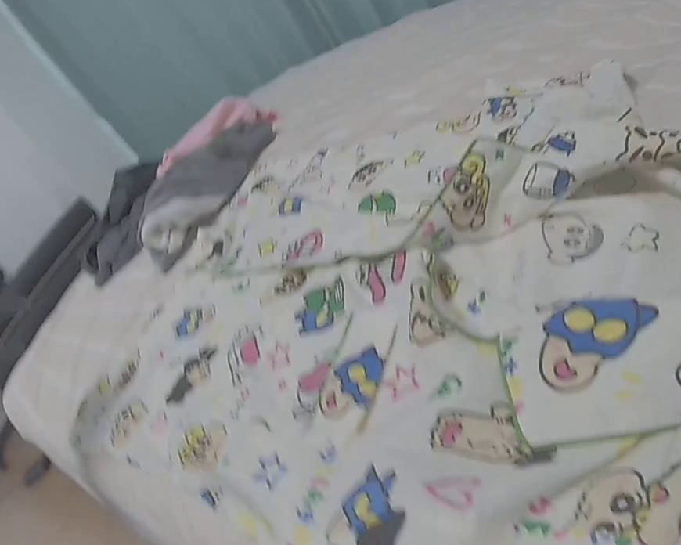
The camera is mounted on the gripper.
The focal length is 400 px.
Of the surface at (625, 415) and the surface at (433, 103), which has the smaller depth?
the surface at (625, 415)
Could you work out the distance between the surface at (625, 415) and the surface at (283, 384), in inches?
8.5 inches
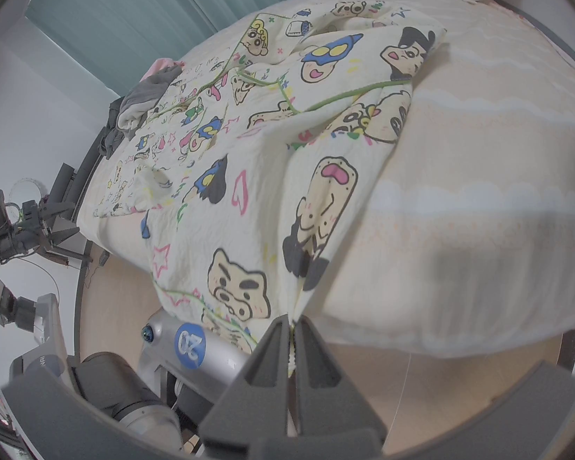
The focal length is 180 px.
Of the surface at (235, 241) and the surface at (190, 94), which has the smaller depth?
the surface at (235, 241)
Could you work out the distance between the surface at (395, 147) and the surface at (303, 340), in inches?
4.1 inches
